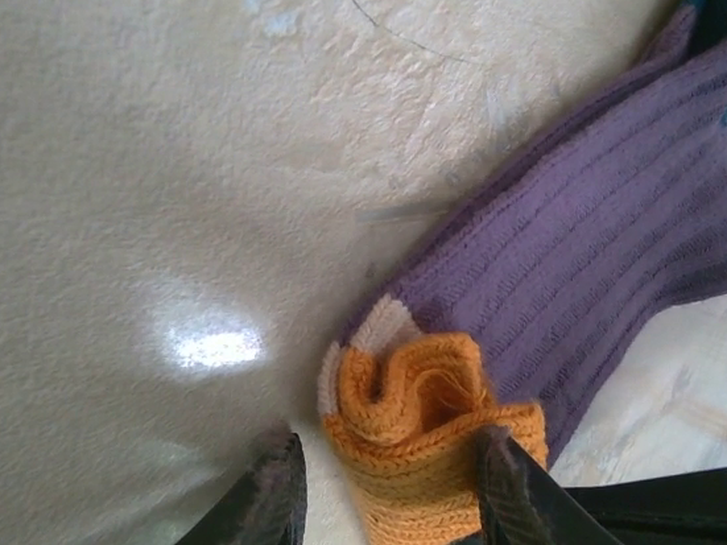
When pixel x=602, y=156 and pixel x=260, y=60 are compared by camera distance, the farther is pixel x=602, y=156.
Seen from the camera, of pixel x=659, y=78 and pixel x=268, y=89 the further one is pixel x=659, y=78.
Pixel x=362, y=525 is at a depth of 11.7 cm.
In this image, the depth of pixel x=358, y=504 is roughly 10.3 cm.
